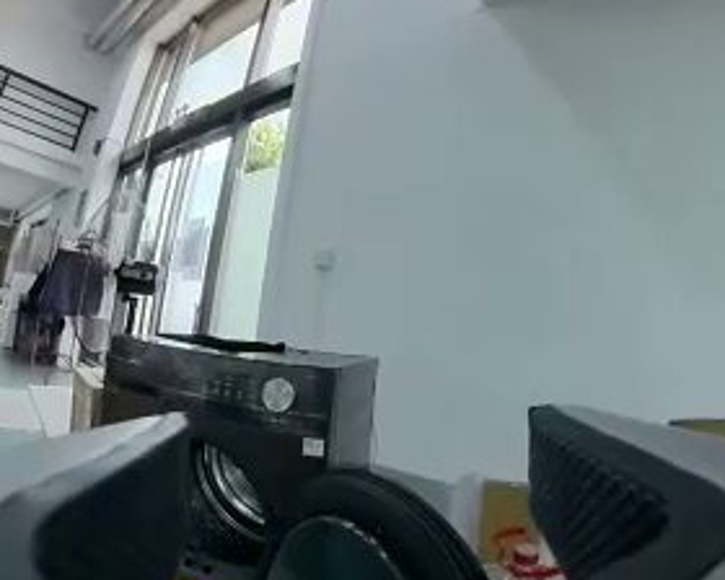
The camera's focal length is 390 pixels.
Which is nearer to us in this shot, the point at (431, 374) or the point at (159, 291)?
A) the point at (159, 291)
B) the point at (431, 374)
B

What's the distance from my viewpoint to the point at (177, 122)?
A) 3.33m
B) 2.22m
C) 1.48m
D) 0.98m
A

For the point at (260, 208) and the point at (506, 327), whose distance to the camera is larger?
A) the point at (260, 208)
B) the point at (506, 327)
A

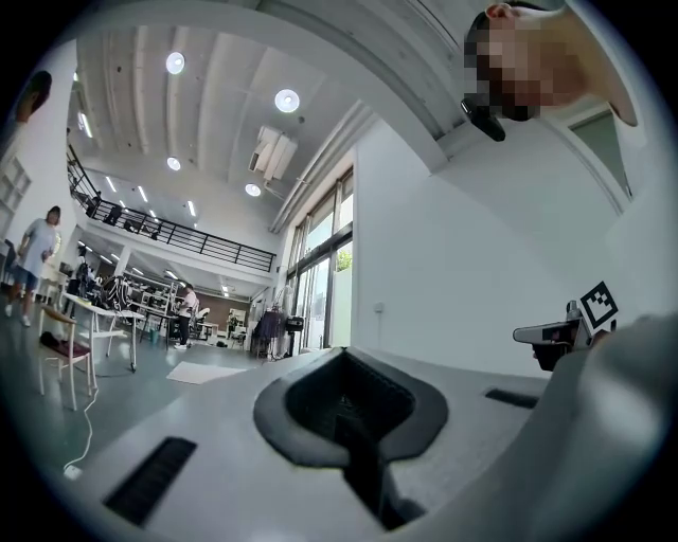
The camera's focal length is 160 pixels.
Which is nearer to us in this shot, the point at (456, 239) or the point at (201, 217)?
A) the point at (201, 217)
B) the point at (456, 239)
B

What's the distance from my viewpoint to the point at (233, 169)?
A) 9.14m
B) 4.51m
B

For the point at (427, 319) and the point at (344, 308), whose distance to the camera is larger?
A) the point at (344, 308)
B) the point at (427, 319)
A

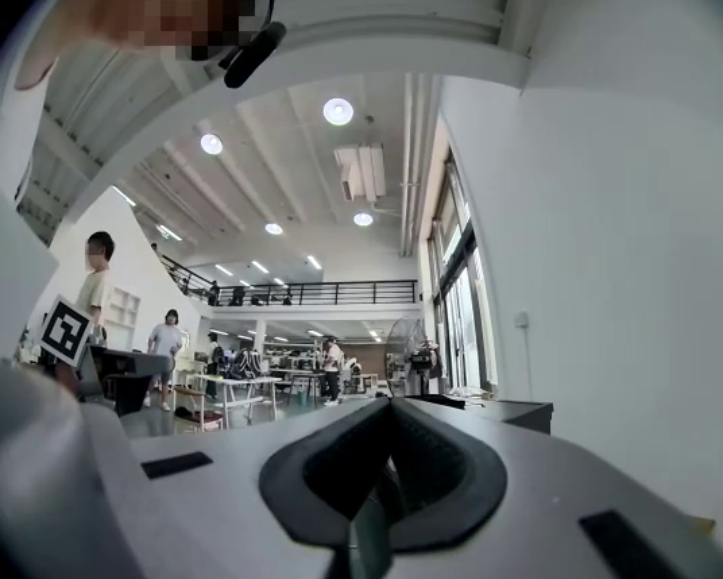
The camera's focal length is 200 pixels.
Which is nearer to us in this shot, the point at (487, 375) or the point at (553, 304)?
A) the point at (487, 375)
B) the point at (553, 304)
B

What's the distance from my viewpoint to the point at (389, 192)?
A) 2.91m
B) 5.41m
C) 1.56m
B

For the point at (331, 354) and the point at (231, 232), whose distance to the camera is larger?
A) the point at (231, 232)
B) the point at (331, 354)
A

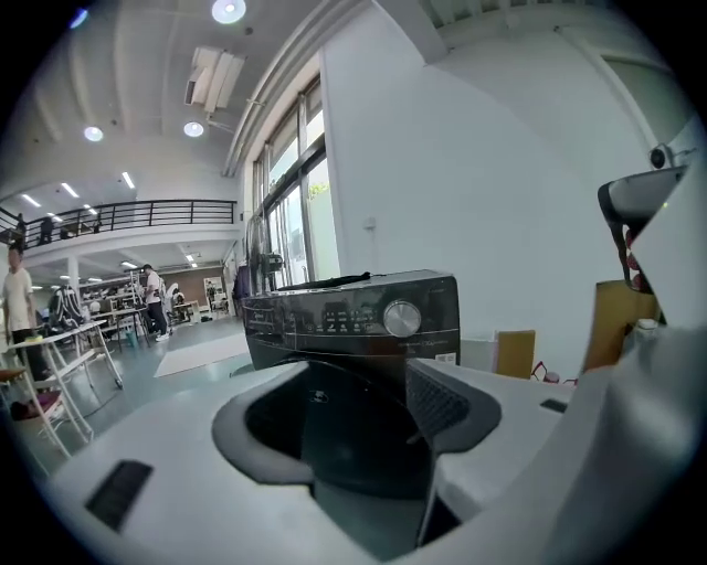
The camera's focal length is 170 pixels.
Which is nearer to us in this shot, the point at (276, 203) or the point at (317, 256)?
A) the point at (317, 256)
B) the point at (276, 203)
A

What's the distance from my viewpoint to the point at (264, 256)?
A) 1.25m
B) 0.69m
A

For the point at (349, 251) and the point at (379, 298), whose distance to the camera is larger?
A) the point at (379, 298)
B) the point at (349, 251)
B

